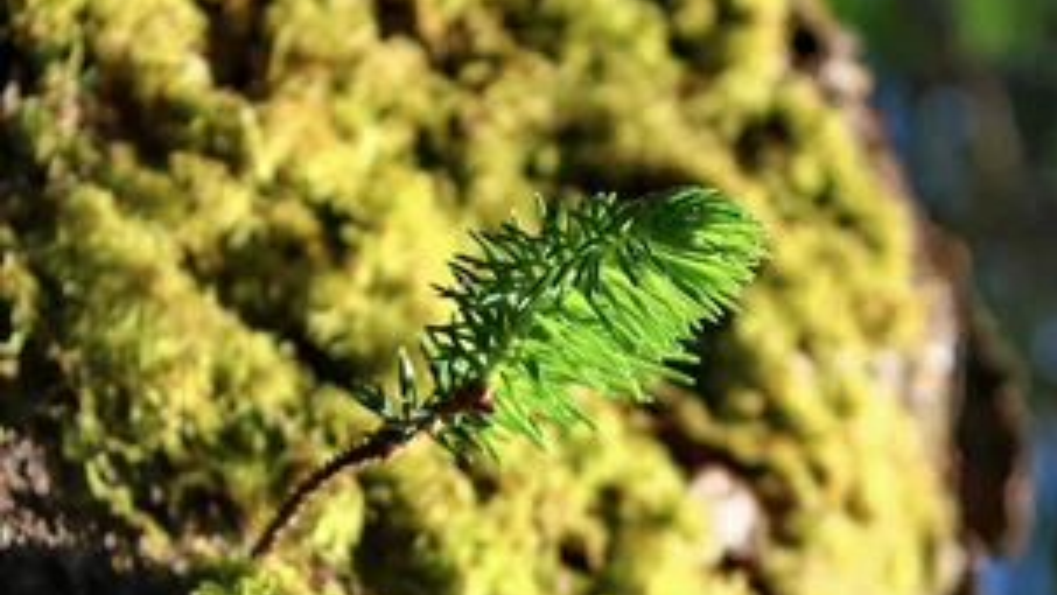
> How broad is the green pine needle, in meters?
0.023
> How far into the scene is the green pine needle, counting from the camera, in meters?
0.372
